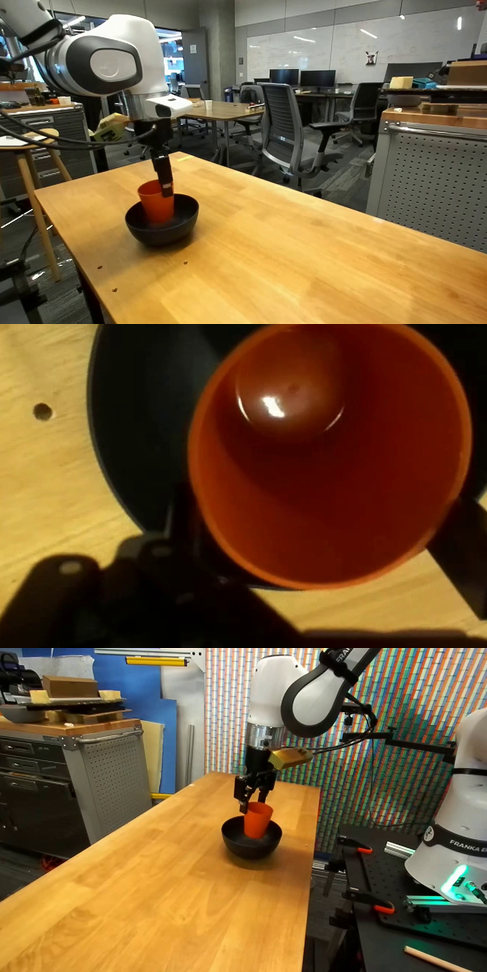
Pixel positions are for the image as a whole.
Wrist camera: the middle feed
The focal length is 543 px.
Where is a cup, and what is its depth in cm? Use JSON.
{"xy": [335, 481], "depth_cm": 20.1}
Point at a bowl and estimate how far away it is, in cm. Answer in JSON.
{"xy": [158, 355], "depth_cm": 24.2}
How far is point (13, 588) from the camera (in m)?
0.319
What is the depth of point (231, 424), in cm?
21.5
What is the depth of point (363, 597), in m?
0.330
